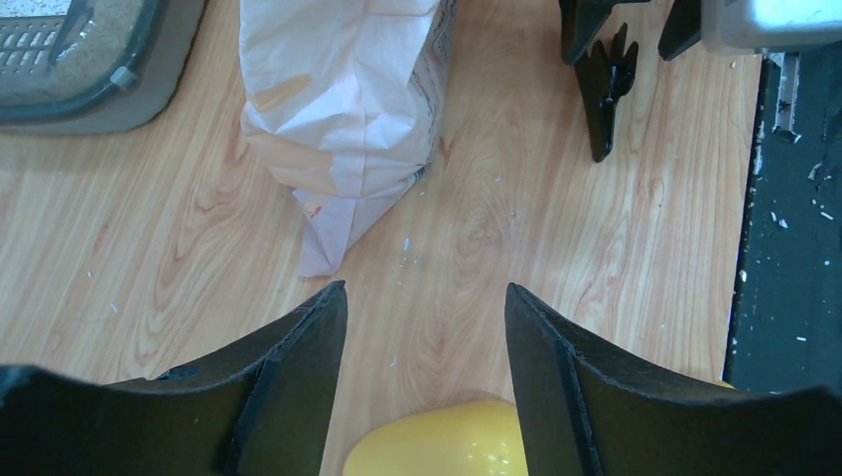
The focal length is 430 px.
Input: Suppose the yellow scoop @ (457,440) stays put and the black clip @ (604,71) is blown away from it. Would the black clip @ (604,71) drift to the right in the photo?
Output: Yes
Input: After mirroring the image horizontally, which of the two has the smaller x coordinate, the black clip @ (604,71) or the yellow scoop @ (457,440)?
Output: The black clip
